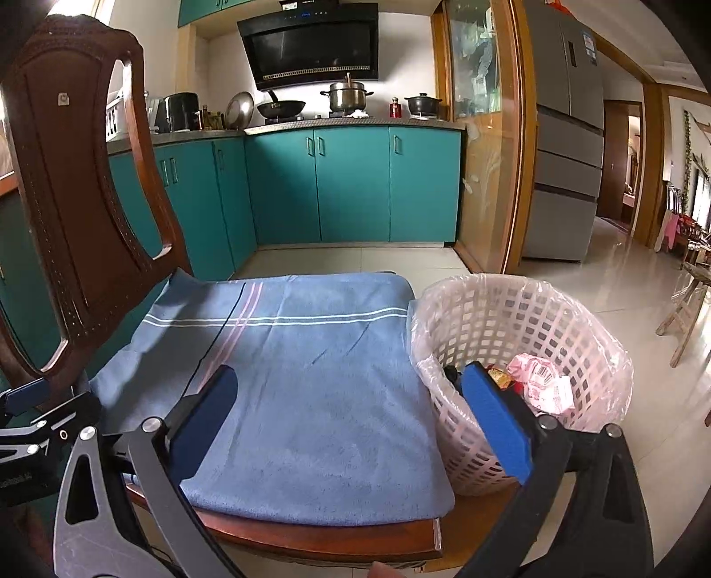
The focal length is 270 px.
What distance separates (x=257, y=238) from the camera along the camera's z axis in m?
1.65

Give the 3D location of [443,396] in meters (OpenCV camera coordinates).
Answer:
(0.072, 0.085, 0.196)

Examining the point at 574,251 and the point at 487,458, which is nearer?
the point at 487,458

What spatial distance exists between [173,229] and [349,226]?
125.7 centimetres

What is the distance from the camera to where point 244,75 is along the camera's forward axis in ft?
4.75

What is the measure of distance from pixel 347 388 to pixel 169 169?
964mm

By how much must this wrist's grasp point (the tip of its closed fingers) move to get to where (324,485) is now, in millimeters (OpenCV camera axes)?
(-23, 118, 44)

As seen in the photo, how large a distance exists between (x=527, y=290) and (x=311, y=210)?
1.39 m

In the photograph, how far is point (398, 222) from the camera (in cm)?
158.4

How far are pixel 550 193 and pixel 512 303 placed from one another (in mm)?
1399

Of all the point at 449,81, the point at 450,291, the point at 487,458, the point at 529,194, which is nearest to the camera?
the point at 487,458

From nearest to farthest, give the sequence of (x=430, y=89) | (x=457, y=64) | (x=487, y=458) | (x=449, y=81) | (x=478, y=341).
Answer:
1. (x=487, y=458)
2. (x=478, y=341)
3. (x=457, y=64)
4. (x=449, y=81)
5. (x=430, y=89)

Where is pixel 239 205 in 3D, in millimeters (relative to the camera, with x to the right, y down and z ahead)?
(-621, -458, 1381)

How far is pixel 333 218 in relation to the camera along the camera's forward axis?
5.190ft

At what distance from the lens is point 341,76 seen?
1454 mm

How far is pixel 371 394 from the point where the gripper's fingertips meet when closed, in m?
0.14

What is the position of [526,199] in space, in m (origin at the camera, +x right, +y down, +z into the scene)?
(0.818, -0.417, 1.046)

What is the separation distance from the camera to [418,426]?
21.8cm

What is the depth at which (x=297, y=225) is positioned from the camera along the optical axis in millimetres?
1607

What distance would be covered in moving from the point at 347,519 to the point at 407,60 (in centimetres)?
224.3

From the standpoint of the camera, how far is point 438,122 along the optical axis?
4.150 feet

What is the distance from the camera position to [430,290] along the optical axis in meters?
0.32

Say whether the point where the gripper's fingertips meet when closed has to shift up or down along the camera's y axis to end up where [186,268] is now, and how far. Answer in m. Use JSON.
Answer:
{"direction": "up", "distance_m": 0.074}

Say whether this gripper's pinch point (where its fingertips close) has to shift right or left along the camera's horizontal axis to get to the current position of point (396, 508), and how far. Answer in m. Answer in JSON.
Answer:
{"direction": "right", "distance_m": 0.032}

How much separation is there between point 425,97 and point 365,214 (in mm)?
940

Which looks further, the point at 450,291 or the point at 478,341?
the point at 478,341

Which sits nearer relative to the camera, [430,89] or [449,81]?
[449,81]
